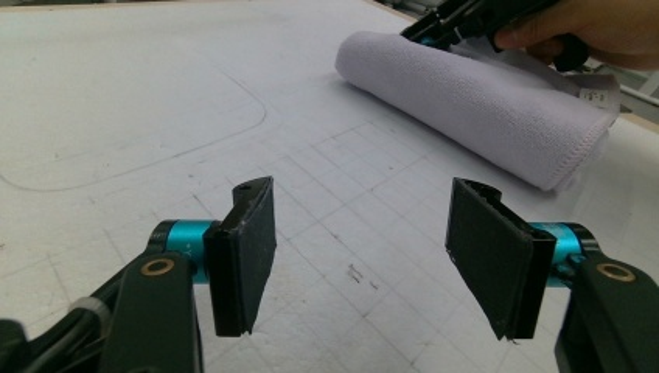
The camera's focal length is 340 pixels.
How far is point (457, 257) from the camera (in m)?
0.097
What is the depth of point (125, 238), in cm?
13.9
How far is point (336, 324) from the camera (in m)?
0.130
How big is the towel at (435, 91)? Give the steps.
True size ≈ 18.6 cm
Edges: (336, 63), (603, 141)
Apparent size = sqrt((603 - 336)^2 + (141 - 63)^2) = 278 px
